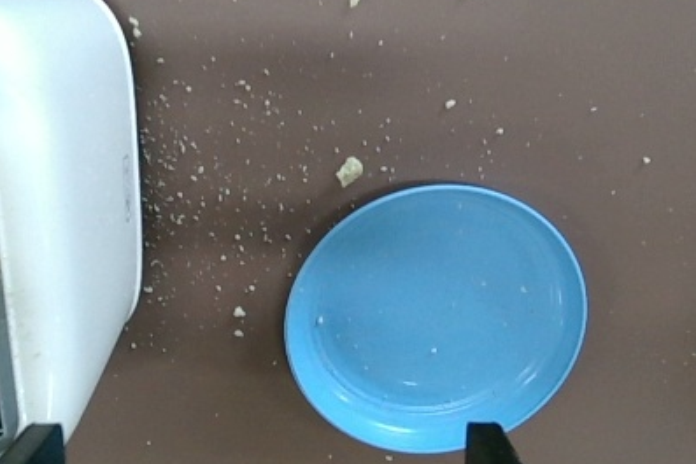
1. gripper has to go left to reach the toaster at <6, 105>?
Yes.
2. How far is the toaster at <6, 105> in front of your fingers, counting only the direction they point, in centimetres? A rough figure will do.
Approximately 9cm.
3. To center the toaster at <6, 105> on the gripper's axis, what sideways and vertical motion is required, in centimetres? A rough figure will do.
Left: 10cm and up: 8cm.
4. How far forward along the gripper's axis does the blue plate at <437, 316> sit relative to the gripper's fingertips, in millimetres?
Approximately 294mm.
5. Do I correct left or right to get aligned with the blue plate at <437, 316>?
Right.
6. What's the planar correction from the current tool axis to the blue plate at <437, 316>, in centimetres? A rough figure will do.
Right: 10cm and down: 6cm.
